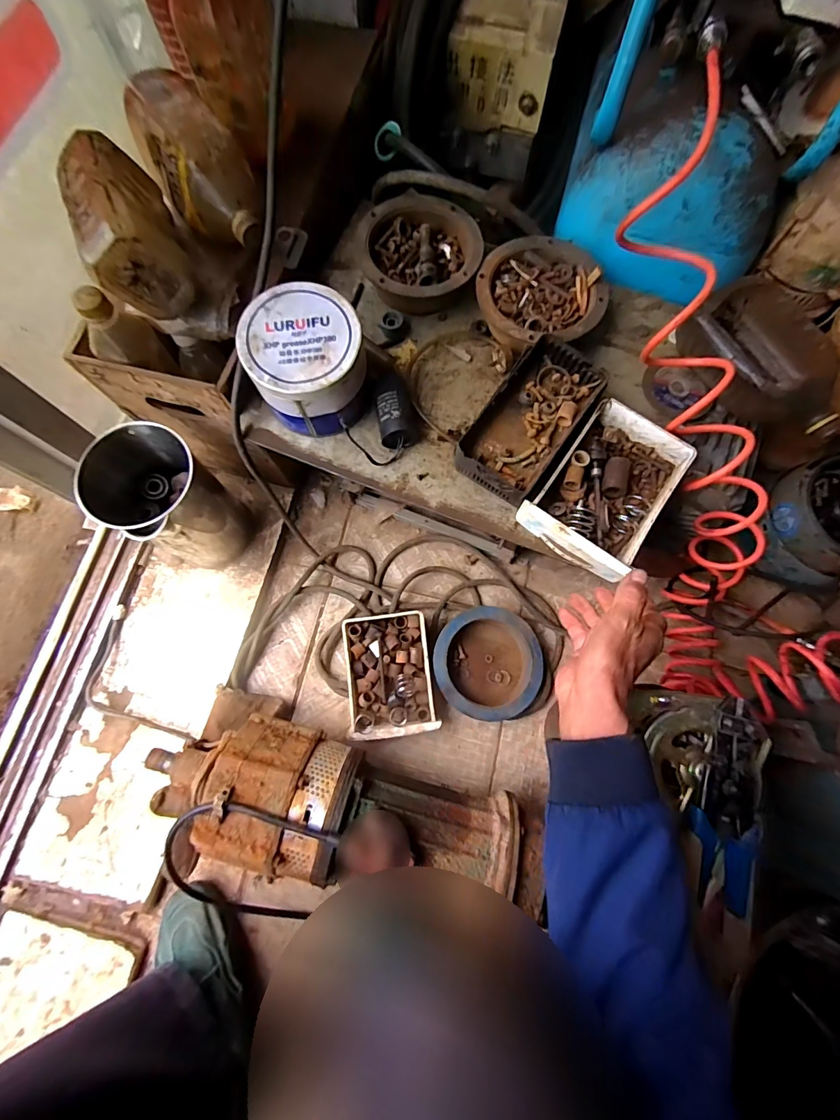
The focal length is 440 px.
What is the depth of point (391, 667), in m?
0.602
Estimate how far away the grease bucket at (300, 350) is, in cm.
48.1
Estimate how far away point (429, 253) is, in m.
0.520
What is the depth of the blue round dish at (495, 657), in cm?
64.5
